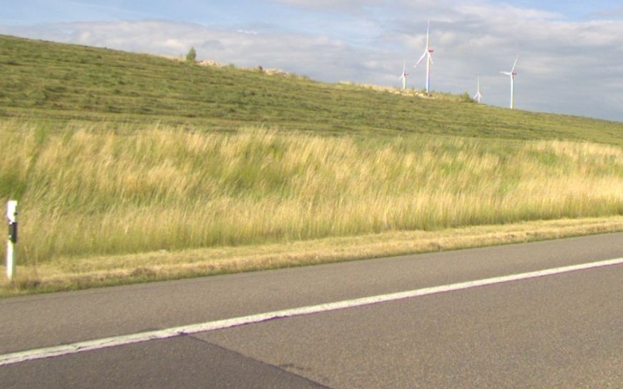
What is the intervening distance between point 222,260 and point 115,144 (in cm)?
1663

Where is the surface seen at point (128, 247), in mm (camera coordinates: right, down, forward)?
(-3231, 895, 12777)

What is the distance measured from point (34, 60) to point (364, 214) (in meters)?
44.0

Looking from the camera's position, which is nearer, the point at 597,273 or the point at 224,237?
the point at 597,273

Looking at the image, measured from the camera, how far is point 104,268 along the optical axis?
10.7 metres

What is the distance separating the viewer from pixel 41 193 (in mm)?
19147

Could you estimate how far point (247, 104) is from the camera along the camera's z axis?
162ft

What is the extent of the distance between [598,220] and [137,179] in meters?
12.9

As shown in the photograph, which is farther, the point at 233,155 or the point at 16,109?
the point at 16,109

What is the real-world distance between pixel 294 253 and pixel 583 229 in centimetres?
822

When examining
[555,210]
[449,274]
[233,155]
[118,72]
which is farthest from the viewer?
[118,72]

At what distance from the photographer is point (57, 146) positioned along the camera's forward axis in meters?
21.6

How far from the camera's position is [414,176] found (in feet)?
98.2

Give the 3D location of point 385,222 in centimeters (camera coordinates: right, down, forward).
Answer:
(173, 62, 1643)

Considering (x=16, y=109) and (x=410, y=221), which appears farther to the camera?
(x=16, y=109)

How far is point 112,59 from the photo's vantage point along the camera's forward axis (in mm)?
63631

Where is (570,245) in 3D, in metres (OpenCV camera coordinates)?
(4.96, 0.94, 13.48)

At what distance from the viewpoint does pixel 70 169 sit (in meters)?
19.9

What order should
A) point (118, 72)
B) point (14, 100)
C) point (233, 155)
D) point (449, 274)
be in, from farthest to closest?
1. point (118, 72)
2. point (14, 100)
3. point (233, 155)
4. point (449, 274)

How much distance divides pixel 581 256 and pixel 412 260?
2834 mm

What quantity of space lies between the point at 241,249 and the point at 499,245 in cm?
494

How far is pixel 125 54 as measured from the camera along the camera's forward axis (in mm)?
72691

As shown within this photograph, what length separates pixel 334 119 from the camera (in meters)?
49.1
